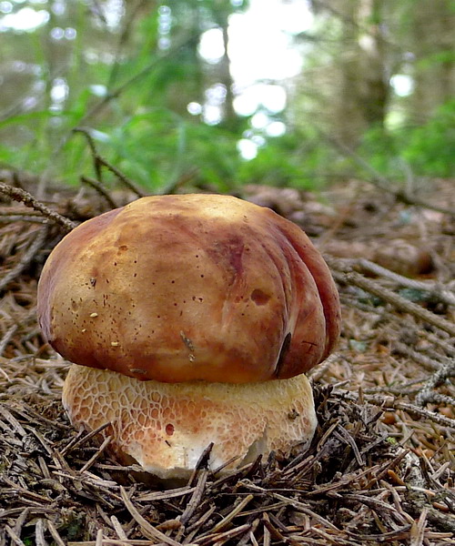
the mushroom base at (190, 419) real-world length = 7.5cm.
viewer distance to the mushroom base at (190, 419) = 23.2cm.
the bolete mushroom at (188, 328) - width = 8.3cm.
